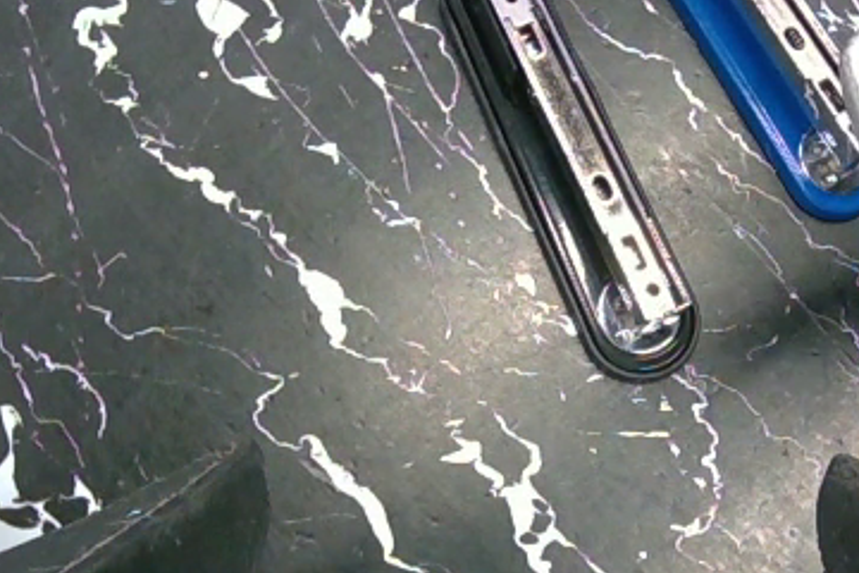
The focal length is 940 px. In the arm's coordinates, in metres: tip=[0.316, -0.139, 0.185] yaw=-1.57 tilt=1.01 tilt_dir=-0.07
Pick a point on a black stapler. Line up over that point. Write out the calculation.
Black stapler: at (561, 165)
Going straight down, the gripper lands at: (489, 482)
Offset right in the image: about 0.021 m
Offset up in the image: about 0.104 m
Image right, in the arm's axes = (cos(yaw), sin(yaw)) = (cos(-1.57), sin(-1.57)) = (0.001, -1.000)
Image up, in the arm's axes = (-sin(yaw), cos(yaw)) = (1.000, 0.001)
Move = offset right * image right + offset up * image up = 0.021 * (0.001, -1.000) + 0.104 * (1.000, 0.001) = (0.104, -0.021) m
Goal = tip + move = (0.316, -0.139) + (0.104, -0.021) = (0.420, -0.160) m
Distance to move = sqrt(0.104^2 + (-0.021)^2) = 0.106 m
Lined up already (within 0.02 m)? 0.106 >= 0.02, so no
